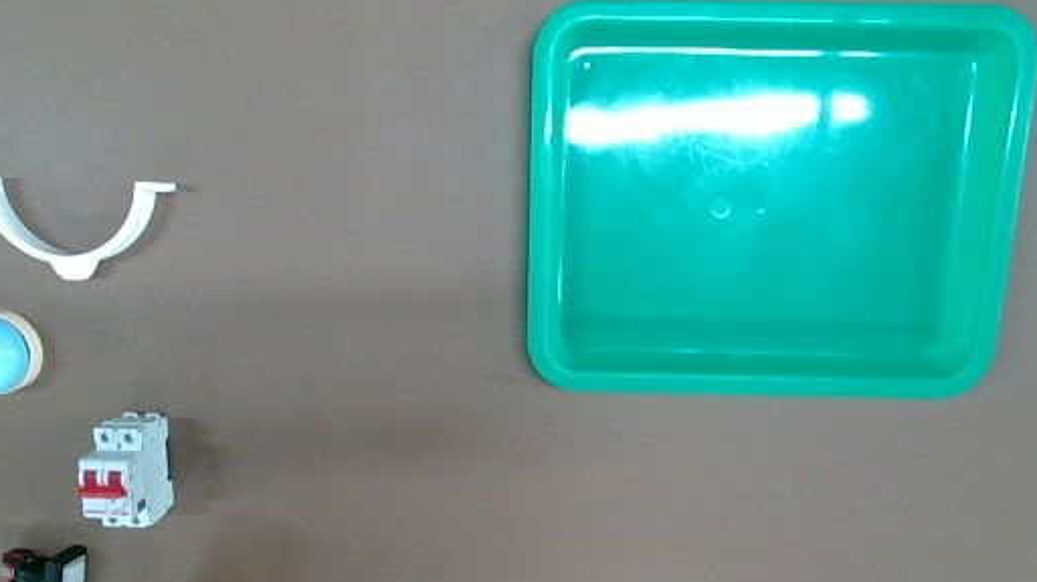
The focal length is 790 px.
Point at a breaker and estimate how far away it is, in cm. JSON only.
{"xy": [126, 475], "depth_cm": 55.0}
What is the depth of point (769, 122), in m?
0.55
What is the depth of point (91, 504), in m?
0.56
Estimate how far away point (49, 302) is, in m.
0.59
